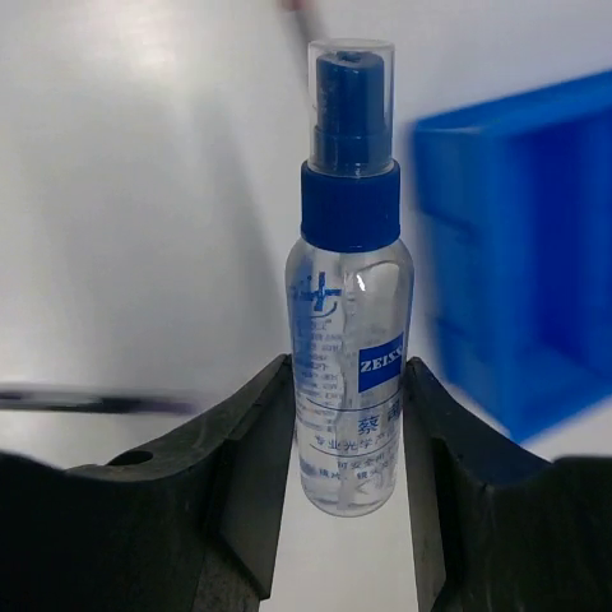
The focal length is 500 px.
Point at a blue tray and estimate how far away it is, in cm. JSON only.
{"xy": [593, 204], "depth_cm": 37.8}
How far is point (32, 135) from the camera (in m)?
0.23
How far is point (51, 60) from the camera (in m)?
0.22
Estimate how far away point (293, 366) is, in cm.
13.5
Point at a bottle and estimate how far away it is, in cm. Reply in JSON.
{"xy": [349, 267], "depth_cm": 11.0}
